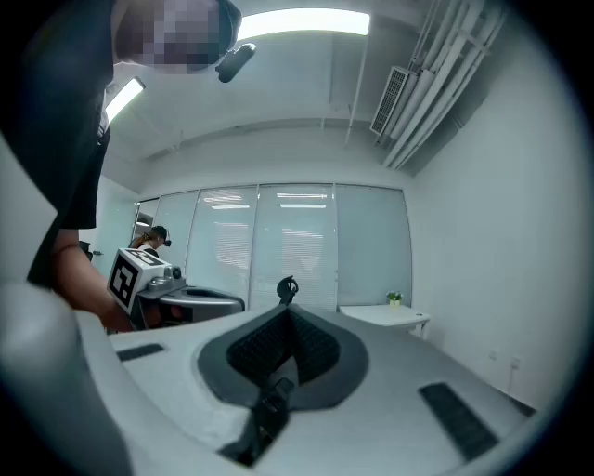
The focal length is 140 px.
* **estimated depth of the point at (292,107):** 163 centimetres.
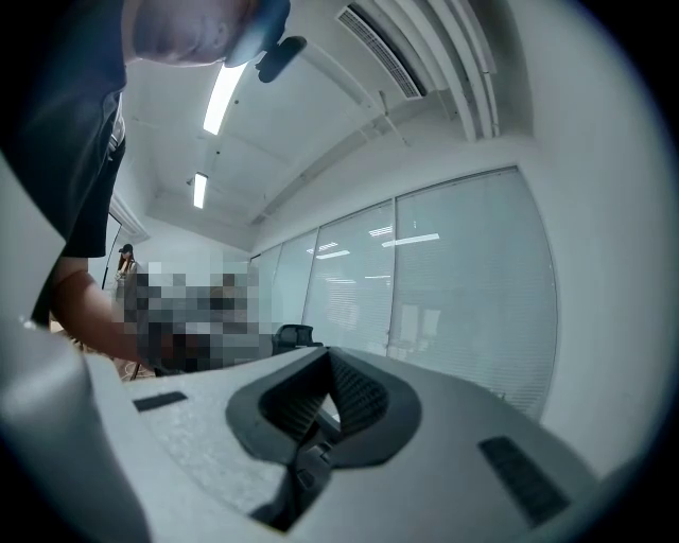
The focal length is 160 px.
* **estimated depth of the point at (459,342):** 81 centimetres.
